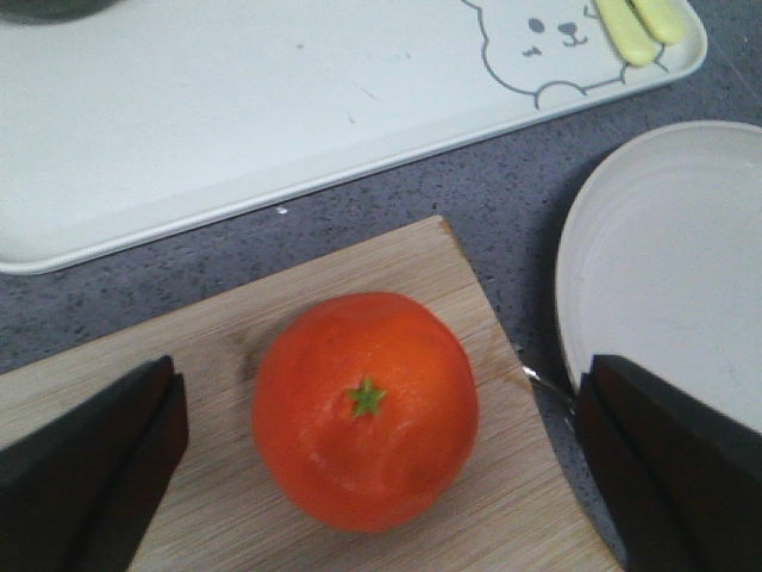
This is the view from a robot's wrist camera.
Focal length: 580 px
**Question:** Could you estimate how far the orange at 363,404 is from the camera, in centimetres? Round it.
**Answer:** 16

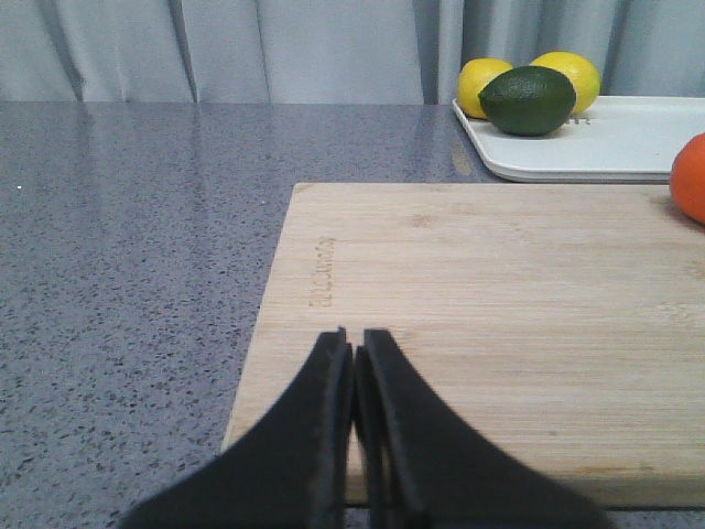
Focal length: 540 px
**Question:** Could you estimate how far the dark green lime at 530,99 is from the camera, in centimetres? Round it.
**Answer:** 49

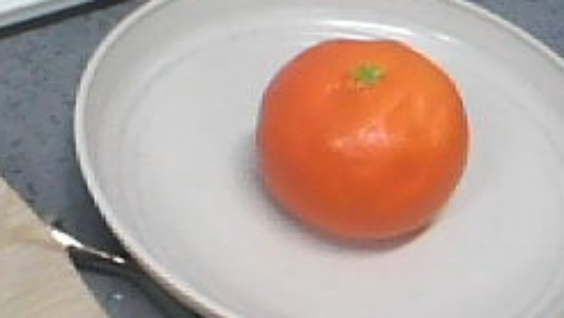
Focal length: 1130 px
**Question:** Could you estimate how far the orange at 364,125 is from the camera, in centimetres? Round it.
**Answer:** 36

